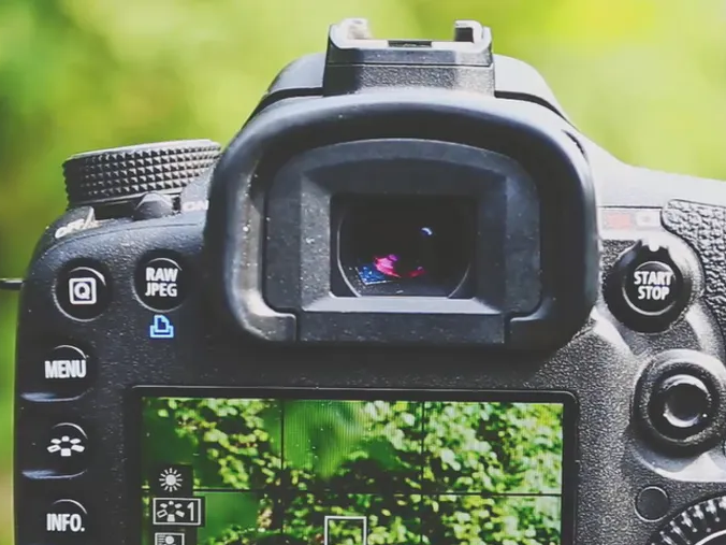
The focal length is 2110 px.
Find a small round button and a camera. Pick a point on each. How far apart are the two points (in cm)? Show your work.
Small round button: at (684, 401), depth ≈ 31.7 cm
Camera: at (495, 454), depth ≈ 30.8 cm
Difference in the image plane ≈ 3.0 cm
Depth difference = 31.7 − 30.8 = 0.9 cm
Total distance = √(difference in the image plane² + depth difference²) = √(3.0² + 0.9²) = 3.1 cm
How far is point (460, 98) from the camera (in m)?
0.304
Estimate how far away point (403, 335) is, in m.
0.308
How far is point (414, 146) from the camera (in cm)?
30.6
